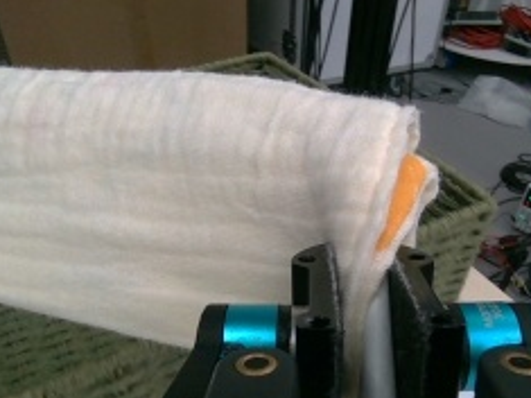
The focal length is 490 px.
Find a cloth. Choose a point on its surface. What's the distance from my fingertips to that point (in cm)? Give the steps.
Where the fingertips would meet: pixel (345, 297), depth ≈ 11.2 cm
Cloth: pixel (109, 202), depth ≈ 15.9 cm
Ahead = object depth − fingertip depth = 15.9 − 11.2 = 4.7 cm
Right of the fingertips ≈ -7.3 cm
Down from the fingertips ≈ -2.8 cm
Straight-line distance = √(ahead² + right² + down²) = √(4.7² + (-7.3)² + (-2.8)²) = 9.1 cm
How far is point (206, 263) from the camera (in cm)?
15.1
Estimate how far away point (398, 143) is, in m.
0.111
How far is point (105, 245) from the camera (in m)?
0.162
